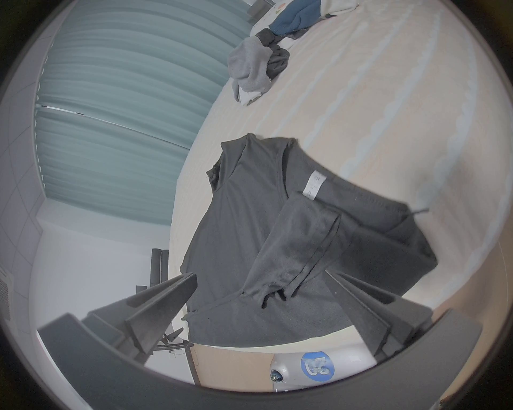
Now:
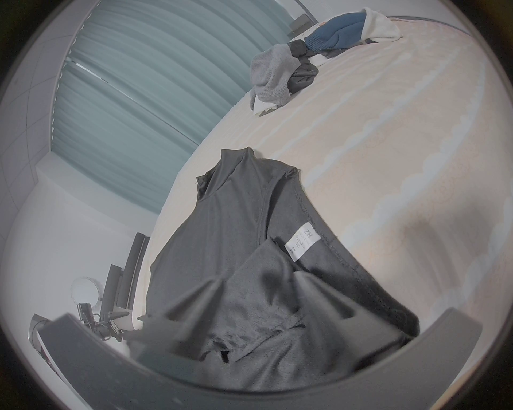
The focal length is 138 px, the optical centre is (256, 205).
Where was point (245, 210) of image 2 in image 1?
[262, 181]
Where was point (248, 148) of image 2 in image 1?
[249, 134]
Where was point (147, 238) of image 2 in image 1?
[165, 250]
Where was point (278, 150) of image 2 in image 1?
[275, 129]
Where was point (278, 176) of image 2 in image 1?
[282, 147]
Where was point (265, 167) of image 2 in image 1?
[270, 143]
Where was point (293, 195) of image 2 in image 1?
[298, 157]
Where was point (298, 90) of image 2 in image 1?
[276, 75]
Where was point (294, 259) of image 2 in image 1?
[312, 198]
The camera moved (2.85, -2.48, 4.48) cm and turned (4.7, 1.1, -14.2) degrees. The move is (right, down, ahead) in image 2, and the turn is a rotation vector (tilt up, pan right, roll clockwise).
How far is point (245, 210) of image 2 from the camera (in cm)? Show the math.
Match in image 1: (262, 181)
Lens distortion: small
Without the rotation = (262, 181) rotated by (-4.7, -1.1, 14.2) degrees = (264, 194)
Disparity in x = 264 - 245 = 19 px
Pixels from centre = 264 - 256 = 8 px
Depth = (focal length * move right - pixels from centre * move ahead) / disparity = (138 * 2.85 - 8 * 4.48) / 19 = (393.3 - 35.84) / 19 = 357.46 / 19 = 18.8 cm
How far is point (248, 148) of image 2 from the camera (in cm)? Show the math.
Match in image 1: (249, 134)
Lens distortion: too large to triangulate
Estimated depth: about 23.7 cm
